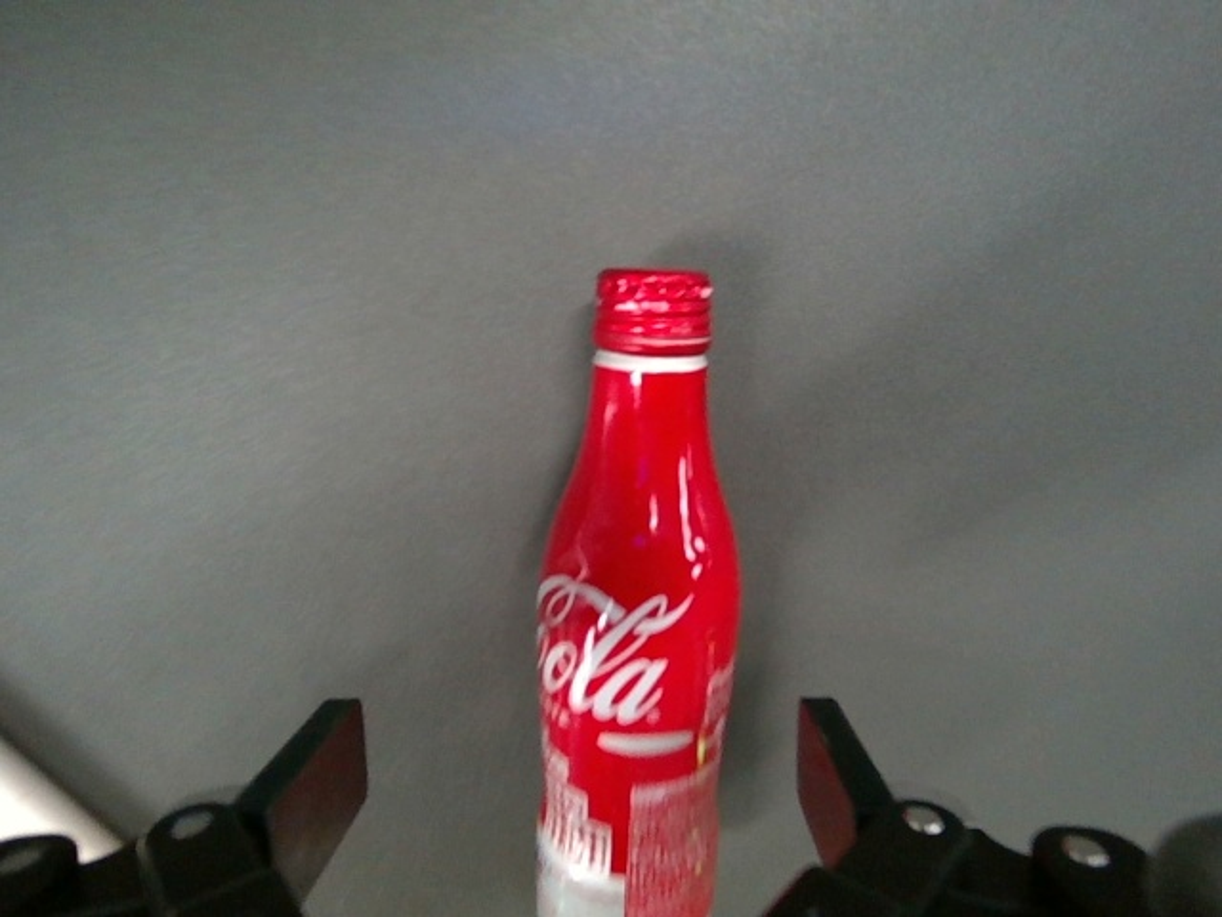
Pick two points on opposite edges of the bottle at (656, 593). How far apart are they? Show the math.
Actual size ~ 4.8 cm
Edges: (539, 593), (737, 593)
Apparent size = 737 - 539 = 198 px
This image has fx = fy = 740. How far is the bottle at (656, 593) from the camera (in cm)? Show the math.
Distance = focal length * actual size / apparent size = 740 * 4.8 / 198 = 17.9 cm
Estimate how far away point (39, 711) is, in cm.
21.9
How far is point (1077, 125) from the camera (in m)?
0.19
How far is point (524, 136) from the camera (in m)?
0.18
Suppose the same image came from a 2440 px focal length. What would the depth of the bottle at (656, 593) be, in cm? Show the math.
Distance = focal length * actual size / apparent size = 2440 * 4.8 / 198 = 59.2 cm
